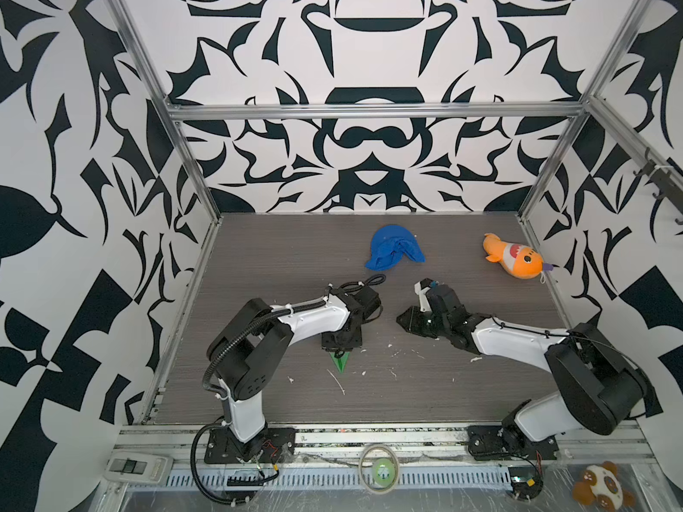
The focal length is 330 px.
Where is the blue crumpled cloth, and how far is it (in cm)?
(389, 242), 107.1 cm
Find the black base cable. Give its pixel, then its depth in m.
(194, 440), 0.700 m
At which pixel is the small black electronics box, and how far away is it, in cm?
(526, 481), 71.8 cm
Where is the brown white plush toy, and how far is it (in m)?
(600, 485), 0.681 m
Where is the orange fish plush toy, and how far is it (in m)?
(522, 261), 1.001 m
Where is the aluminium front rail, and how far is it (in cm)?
(138, 446), 76.4 cm
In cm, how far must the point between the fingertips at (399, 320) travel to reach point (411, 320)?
10.9
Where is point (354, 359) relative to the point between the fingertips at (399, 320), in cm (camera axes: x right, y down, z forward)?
-12.5, 10.1, -2.6
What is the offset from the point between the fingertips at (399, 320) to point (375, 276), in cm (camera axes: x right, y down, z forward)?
-7.2, -13.0, -10.0
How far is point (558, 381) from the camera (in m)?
0.476
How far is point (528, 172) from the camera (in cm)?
116.2
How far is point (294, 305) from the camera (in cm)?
57.0
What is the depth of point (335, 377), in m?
0.858
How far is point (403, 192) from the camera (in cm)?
121.8
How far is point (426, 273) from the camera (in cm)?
111.9
